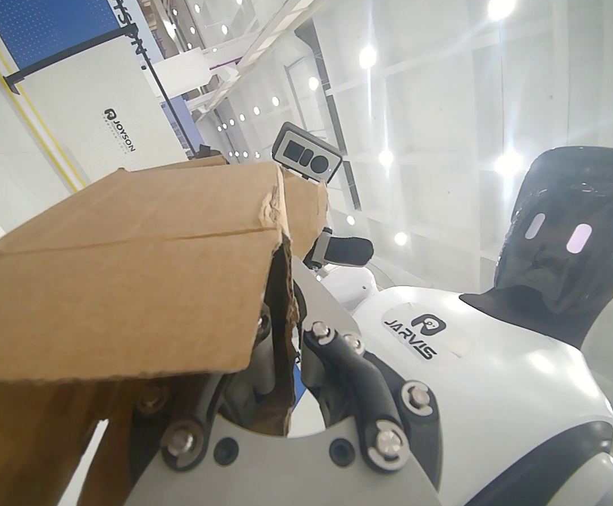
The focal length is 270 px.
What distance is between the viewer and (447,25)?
340.1 cm

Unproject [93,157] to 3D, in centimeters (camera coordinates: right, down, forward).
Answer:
(-200.7, -91.1, 237.7)

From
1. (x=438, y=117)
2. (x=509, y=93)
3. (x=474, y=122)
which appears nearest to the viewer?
(x=509, y=93)

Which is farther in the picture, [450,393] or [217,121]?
[217,121]

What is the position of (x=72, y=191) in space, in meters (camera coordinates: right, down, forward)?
(-2.120, -0.566, 2.251)

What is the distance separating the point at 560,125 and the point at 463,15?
5.702ft

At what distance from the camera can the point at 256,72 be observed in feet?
21.319

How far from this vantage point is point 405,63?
13.179 feet

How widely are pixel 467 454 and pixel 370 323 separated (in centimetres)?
15.9

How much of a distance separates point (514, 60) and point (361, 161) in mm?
2784

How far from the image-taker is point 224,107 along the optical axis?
7.297 meters

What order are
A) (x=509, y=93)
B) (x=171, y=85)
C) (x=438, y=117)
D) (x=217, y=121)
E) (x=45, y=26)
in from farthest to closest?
(x=217, y=121) > (x=171, y=85) > (x=438, y=117) > (x=509, y=93) > (x=45, y=26)

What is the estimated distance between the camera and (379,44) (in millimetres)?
4175

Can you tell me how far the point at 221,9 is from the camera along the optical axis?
18.330ft

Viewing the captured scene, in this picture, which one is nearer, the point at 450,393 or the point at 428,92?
the point at 450,393

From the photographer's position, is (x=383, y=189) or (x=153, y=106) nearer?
(x=153, y=106)

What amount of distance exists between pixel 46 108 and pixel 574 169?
336.0cm

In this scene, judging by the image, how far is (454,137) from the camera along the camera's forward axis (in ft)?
13.280

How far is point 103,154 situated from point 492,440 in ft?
10.506

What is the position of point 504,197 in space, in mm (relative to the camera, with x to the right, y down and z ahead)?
(2779, -779, 3901)

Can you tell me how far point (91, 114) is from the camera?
2247 mm

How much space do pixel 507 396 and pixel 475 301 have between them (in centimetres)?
14.5

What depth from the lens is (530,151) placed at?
3.415 metres
